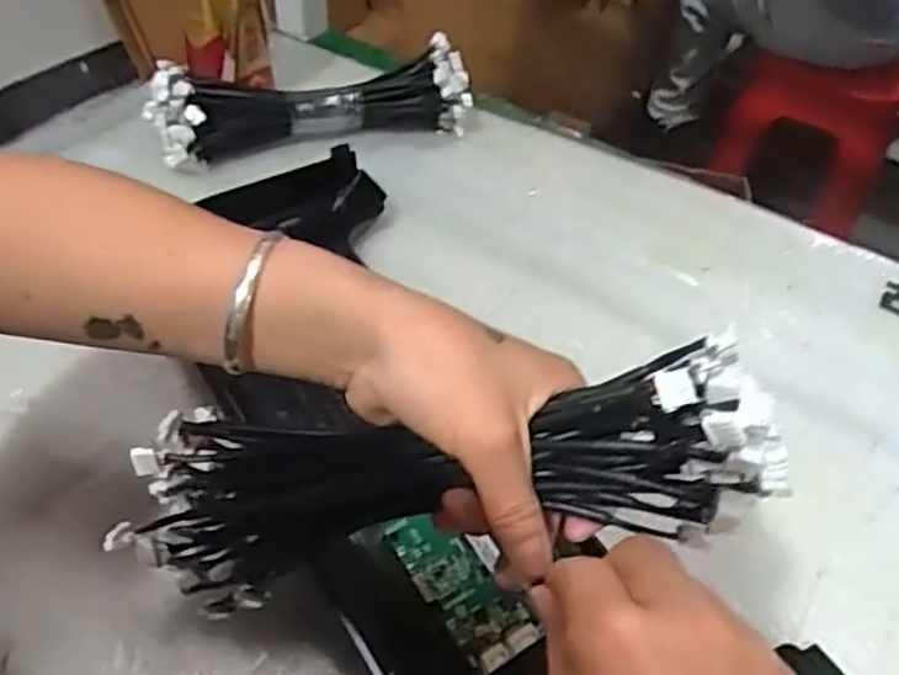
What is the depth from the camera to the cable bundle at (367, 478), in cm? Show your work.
Opposite edges: (102, 543), (778, 430)
True size across the line of sight: about 27.8 cm
Apparent size = sqrt((778 - 102)^2 + (543 - 430)^2) = 685 px
Focal length: about 770 px
Distance = focal length * true size / apparent size = 770 * 27.8 / 685 = 31.2 cm
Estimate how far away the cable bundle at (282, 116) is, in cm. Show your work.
Opposite edges: (141, 116), (470, 83)
True size across the line of sight: about 28.2 cm
Apparent size = sqrt((470 - 141)^2 + (116 - 83)^2) = 331 px
Distance = focal length * true size / apparent size = 770 * 28.2 / 331 = 65.6 cm
